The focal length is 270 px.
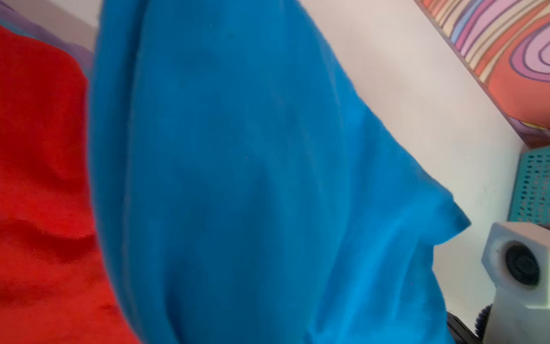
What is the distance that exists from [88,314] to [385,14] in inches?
19.37

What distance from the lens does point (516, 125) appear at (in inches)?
26.25

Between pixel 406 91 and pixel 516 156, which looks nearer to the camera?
pixel 406 91

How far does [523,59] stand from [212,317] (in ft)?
2.250

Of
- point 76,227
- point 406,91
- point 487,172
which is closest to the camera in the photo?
point 76,227

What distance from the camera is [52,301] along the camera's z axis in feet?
0.521

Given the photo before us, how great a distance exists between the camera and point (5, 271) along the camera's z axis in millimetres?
144

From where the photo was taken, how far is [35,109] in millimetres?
143

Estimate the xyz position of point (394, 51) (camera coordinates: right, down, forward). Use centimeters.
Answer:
(18.0, -17.5, 43.0)

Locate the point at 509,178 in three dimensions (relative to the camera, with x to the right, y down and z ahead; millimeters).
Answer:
(473, 8, 631)

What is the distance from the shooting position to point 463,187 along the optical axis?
1.779ft

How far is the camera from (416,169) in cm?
15.0

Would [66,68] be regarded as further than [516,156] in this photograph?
No

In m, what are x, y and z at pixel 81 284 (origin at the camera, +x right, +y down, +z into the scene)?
(-0.129, 0.070, 0.168)

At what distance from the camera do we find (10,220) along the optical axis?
141mm

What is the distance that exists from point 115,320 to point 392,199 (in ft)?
0.645

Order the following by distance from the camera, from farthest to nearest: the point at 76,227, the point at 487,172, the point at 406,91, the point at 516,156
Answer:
1. the point at 516,156
2. the point at 487,172
3. the point at 406,91
4. the point at 76,227

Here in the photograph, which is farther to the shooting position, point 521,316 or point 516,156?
point 516,156

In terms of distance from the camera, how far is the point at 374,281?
0.139 meters

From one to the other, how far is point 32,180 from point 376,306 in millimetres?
200

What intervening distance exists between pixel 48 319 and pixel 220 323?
16.3 centimetres

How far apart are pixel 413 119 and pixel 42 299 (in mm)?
499

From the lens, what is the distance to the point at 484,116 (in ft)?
1.887
